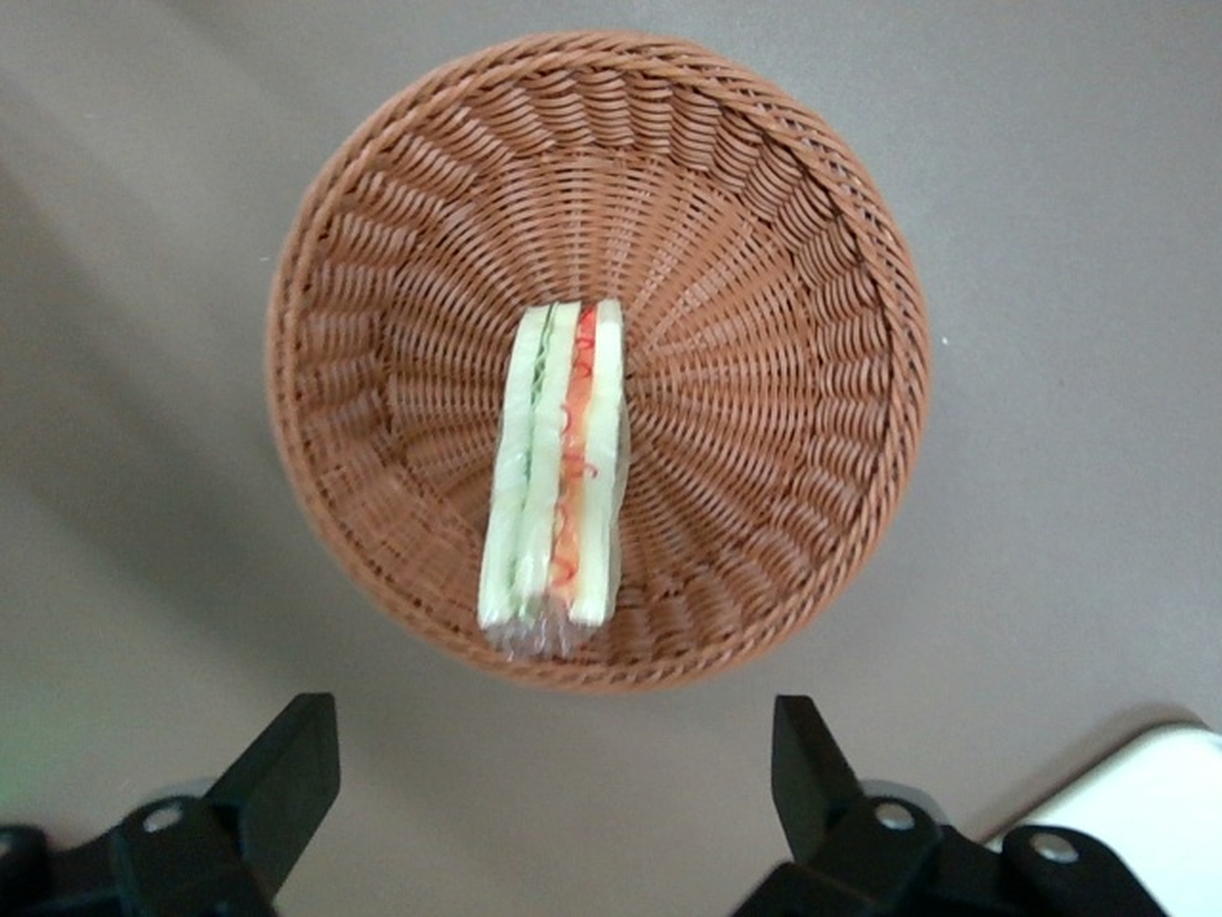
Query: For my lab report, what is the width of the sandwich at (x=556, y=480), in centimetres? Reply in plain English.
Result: The sandwich at (x=556, y=480) is approximately 5.4 cm in width.
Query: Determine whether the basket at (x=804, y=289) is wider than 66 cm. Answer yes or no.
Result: no
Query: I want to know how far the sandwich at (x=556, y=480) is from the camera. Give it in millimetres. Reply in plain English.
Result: The sandwich at (x=556, y=480) sits 297 mm from the camera.
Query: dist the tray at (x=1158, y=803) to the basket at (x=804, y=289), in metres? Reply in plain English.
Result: distance from the tray at (x=1158, y=803) to the basket at (x=804, y=289) is roughly 0.362 m
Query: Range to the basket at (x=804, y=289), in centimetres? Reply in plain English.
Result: The basket at (x=804, y=289) lies at roughly 34.9 cm from the camera.
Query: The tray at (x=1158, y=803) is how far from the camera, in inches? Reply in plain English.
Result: The tray at (x=1158, y=803) has a depth from the camera of 16.6 in.
